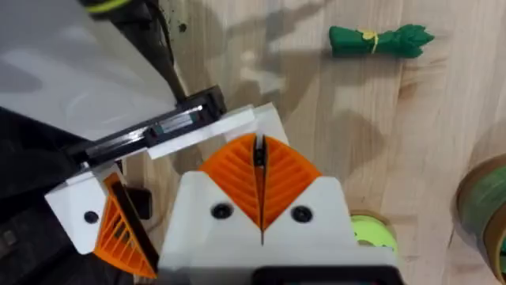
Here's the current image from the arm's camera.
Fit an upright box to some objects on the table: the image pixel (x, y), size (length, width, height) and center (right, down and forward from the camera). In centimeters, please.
- green bundle: [406, 41], [9.9, 3.2, 2.9], [13.2, -10.9, 30.8] cm

